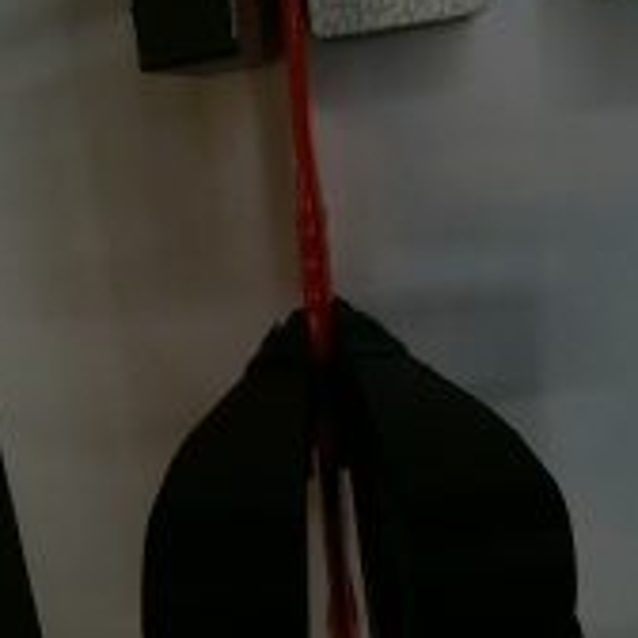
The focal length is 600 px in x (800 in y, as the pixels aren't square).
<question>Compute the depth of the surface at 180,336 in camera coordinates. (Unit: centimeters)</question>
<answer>about 16.4 cm</answer>
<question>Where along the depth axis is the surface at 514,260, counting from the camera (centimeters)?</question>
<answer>about 14.8 cm</answer>
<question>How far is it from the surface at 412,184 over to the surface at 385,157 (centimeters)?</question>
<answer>about 0.8 cm</answer>
